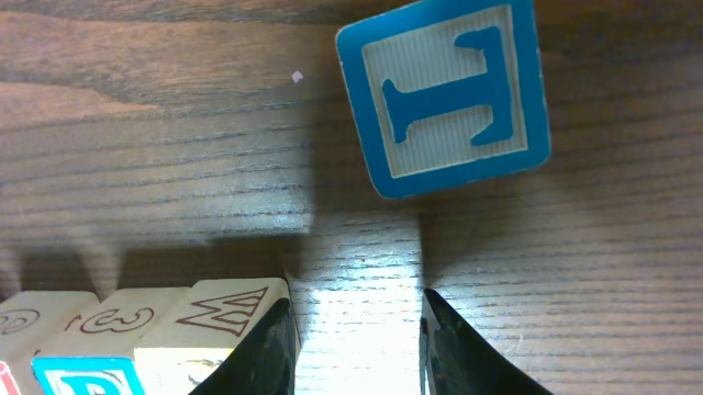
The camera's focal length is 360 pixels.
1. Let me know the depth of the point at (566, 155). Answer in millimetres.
87 millimetres
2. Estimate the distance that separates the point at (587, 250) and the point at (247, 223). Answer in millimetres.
93 millimetres
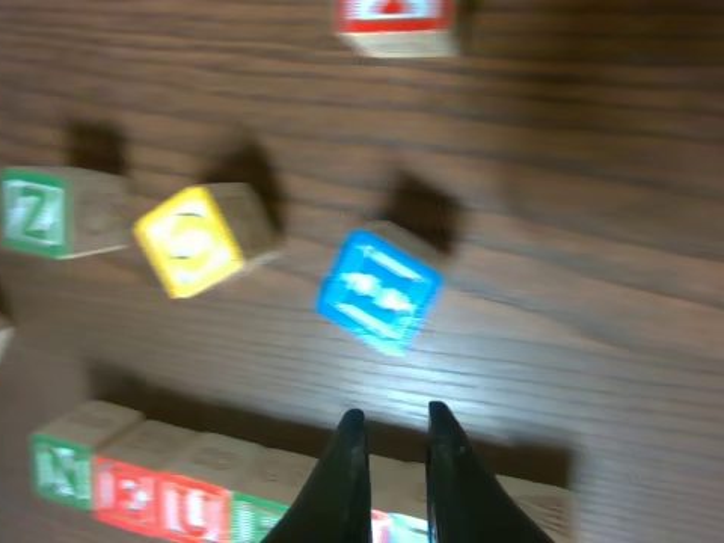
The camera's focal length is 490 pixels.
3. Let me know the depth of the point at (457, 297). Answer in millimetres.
171 millimetres
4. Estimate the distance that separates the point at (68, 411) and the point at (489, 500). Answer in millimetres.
240 millimetres
